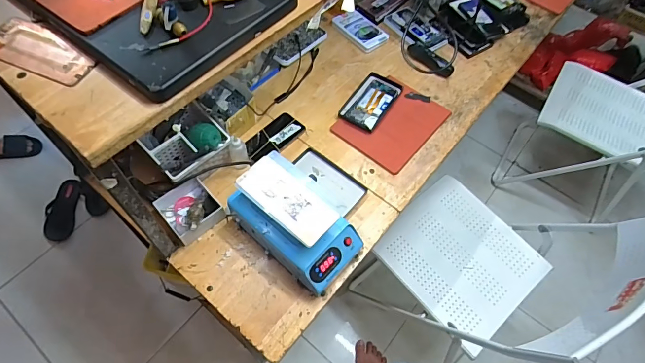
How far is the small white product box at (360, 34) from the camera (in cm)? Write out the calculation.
Edges: (340, 14), (379, 46)
Actual size ≈ 14.3 cm
Size in the image = √((379 - 340)² + (46 - 14)²) = 50 px
Focal length ≈ 390 px
Distance = focal length · actual size / size in the image = 390 · 14.3 / 50 = 111.5 cm
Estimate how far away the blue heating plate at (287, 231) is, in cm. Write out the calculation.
Edges: (243, 173), (345, 267)
Actual size ≈ 27.0 cm
Size in the image = √((345 - 243)² + (267 - 173)²) = 139 px
Distance = focal length · actual size / size in the image = 390 · 27.0 / 139 = 75.8 cm
